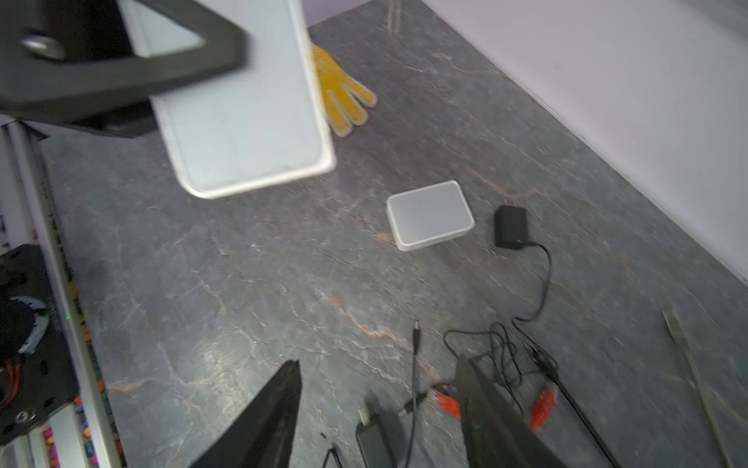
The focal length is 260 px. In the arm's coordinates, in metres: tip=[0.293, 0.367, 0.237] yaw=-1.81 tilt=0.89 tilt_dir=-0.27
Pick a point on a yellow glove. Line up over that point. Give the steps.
Yellow glove: at (341, 88)
Spot straight below the gripper: (367, 358)
Error right in the image ~ -0.047 m
Error up in the image ~ 0.387 m
Image right, in the arm's axes = (cos(yaw), sin(yaw)) = (cos(-1.81), sin(-1.81)) = (-0.237, -0.972)
Image up, in the arm's axes = (-sin(yaw), cos(yaw)) = (0.972, -0.237)
Move = error right * image right + error up * image up = -0.047 * (-0.237, -0.972) + 0.387 * (0.972, -0.237) = (0.387, -0.046) m
New position = tip + move = (0.293, 0.367) + (0.387, -0.046) = (0.680, 0.321) m
Length of the move = sqrt(0.387**2 + (-0.046)**2) = 0.390 m
Lined up before the move (within 0.02 m)? 0.390 >= 0.02, so no
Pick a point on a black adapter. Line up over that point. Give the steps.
Black adapter: at (510, 218)
Spot straight below the gripper: (367, 358)
Error right in the image ~ 0.187 m
Error up in the image ~ 0.155 m
Image right, in the arm's axes = (cos(yaw), sin(yaw)) = (cos(-1.81), sin(-1.81)) = (-0.237, -0.972)
Image up, in the arm's axes = (-sin(yaw), cos(yaw)) = (0.972, -0.237)
Move = error right * image right + error up * image up = 0.187 * (-0.237, -0.972) + 0.155 * (0.972, -0.237) = (0.106, -0.218) m
New position = tip + move = (0.293, 0.367) + (0.106, -0.218) = (0.399, 0.149) m
Length of the move = sqrt(0.106**2 + (-0.218)**2) = 0.242 m
Lined up before the move (within 0.02 m)? 0.242 >= 0.02, so no
